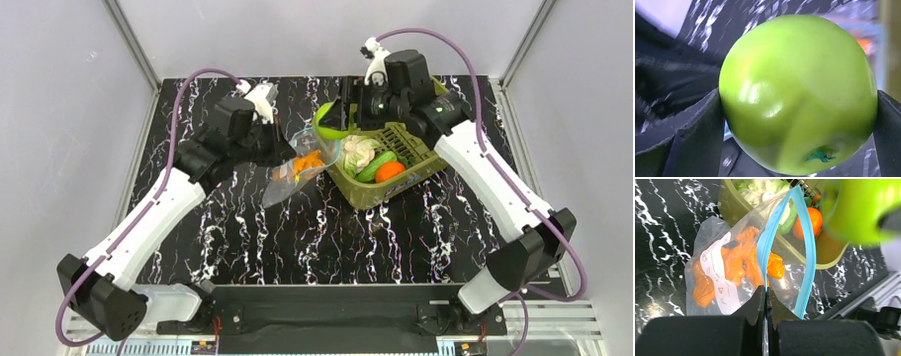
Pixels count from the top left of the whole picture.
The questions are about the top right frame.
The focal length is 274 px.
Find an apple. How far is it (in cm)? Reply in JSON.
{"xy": [798, 91], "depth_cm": 10.9}
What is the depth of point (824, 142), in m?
0.116
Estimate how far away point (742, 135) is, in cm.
12.1
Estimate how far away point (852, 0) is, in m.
0.468
